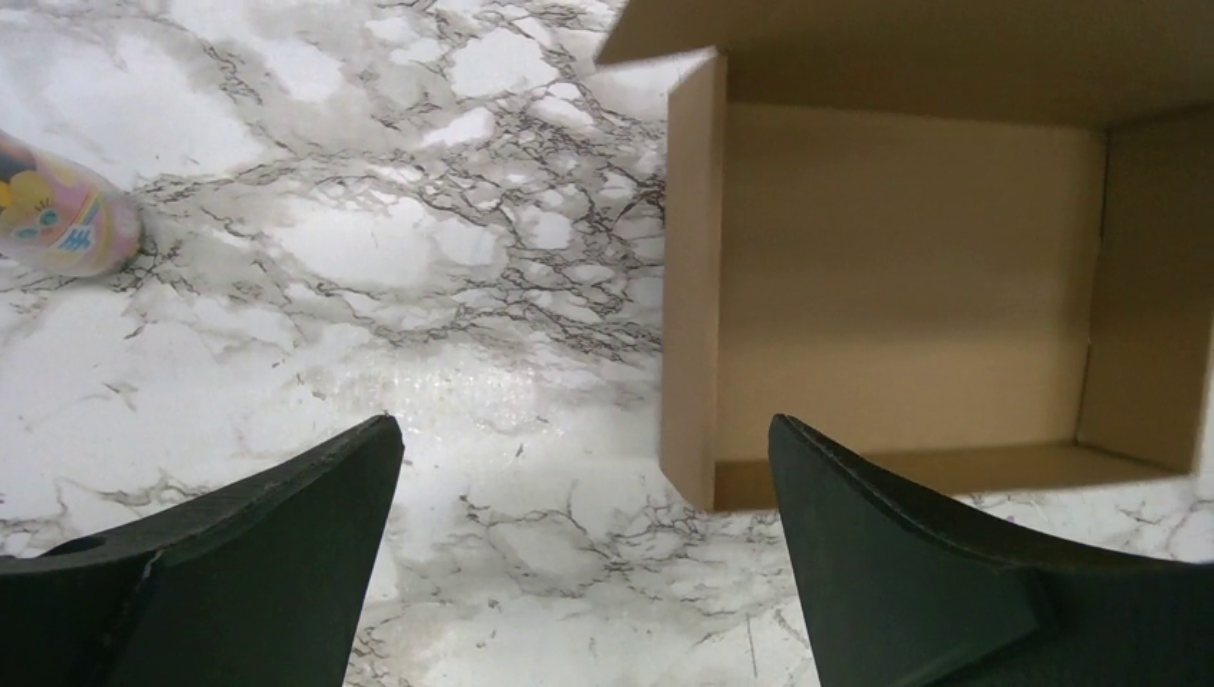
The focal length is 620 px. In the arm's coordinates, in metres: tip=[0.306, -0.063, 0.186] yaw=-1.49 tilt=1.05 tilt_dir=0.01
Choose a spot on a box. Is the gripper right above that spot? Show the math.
Box: at (942, 172)
Where the gripper would land: (549, 446)
Gap right in the image ~ 0.200 m
Gap up in the image ~ 0.140 m
Image right, in the arm's axes = (cos(yaw), sin(yaw)) = (cos(-1.49), sin(-1.49)) = (0.081, -0.997)
Image up, in the arm's axes = (-sin(yaw), cos(yaw)) = (0.997, 0.081)
Move = gap right * image right + gap up * image up = 0.200 * (0.081, -0.997) + 0.140 * (0.997, 0.081) = (0.156, -0.188) m
Target = tip + move = (0.306, -0.063) + (0.156, -0.188) = (0.462, -0.251) m
Length of the move = sqrt(0.156**2 + (-0.188)**2) = 0.244 m
Lined up (within 0.02 m)? 0.244 >= 0.02, so no
